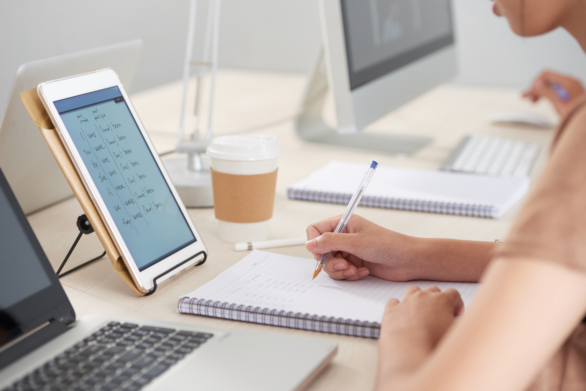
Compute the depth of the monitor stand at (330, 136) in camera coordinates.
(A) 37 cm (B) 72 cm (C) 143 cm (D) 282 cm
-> (C)
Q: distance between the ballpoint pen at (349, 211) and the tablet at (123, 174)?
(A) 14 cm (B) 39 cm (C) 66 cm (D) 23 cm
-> (D)
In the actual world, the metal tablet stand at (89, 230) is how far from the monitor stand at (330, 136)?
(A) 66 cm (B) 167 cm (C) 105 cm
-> (A)
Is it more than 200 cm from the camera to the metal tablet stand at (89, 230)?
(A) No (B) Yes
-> (A)
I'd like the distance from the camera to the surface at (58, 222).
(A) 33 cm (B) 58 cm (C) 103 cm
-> (C)
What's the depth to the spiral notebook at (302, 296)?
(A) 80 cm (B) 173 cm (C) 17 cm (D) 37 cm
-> (A)
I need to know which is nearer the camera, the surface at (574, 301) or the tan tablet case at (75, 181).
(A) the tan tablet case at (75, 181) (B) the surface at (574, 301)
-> (B)
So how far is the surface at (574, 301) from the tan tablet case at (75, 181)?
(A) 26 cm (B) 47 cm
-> (B)
